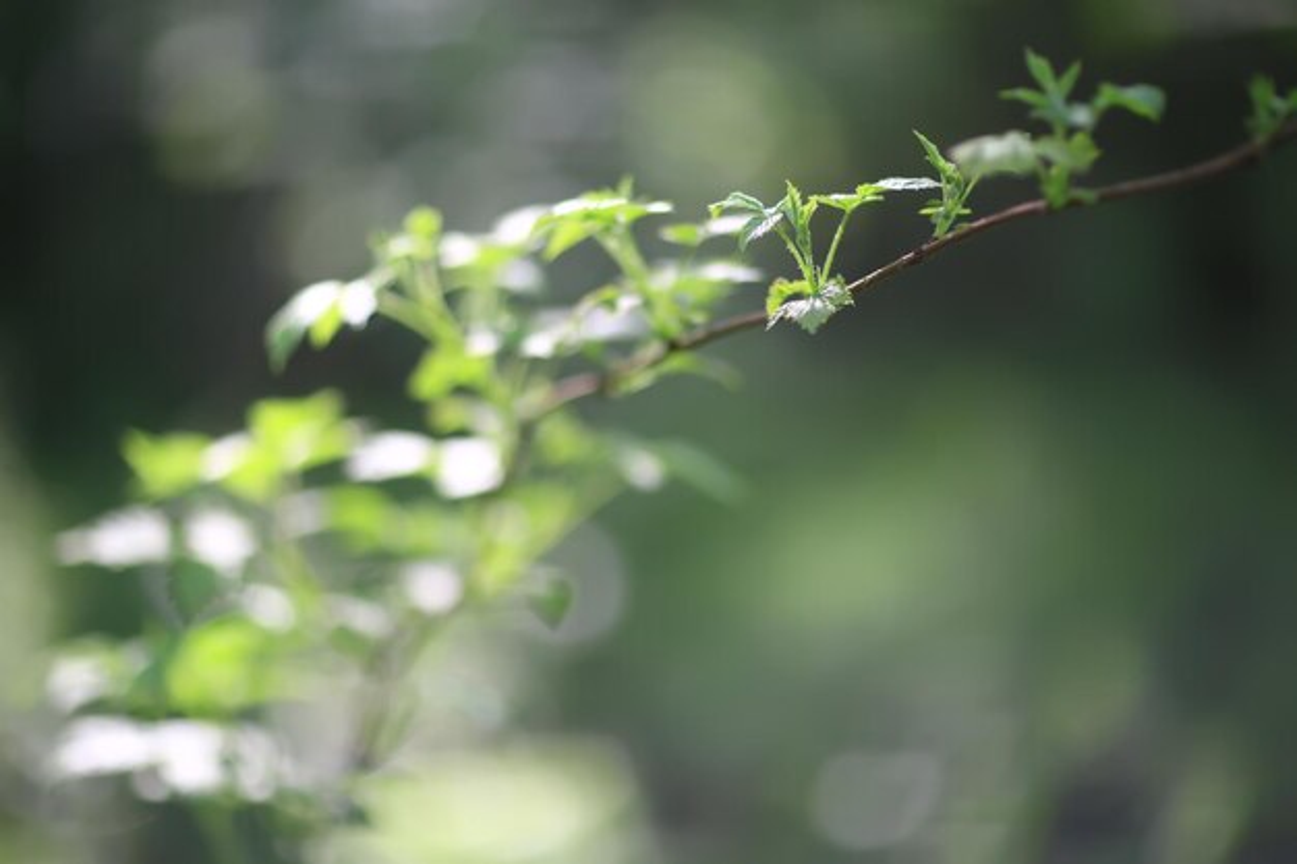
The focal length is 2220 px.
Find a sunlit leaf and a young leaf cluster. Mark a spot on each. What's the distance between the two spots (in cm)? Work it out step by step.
Sunlit leaf: pixel (997, 154), depth ≈ 49.8 cm
Young leaf cluster: pixel (800, 245), depth ≈ 52.2 cm
Gap across the image ≈ 4.6 cm
Depth gap = 52.2 − 49.8 = 2.4 cm
Total distance = √(gap across the image² + depth gap²) = √(4.6² + 2.4²) = 5.2 cm
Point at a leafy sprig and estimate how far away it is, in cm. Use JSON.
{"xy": [1061, 131], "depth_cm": 52.4}
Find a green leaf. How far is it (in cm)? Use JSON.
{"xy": [591, 218], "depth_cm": 58.0}
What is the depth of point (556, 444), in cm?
73.7
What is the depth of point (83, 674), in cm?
77.6
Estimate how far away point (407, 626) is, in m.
0.785
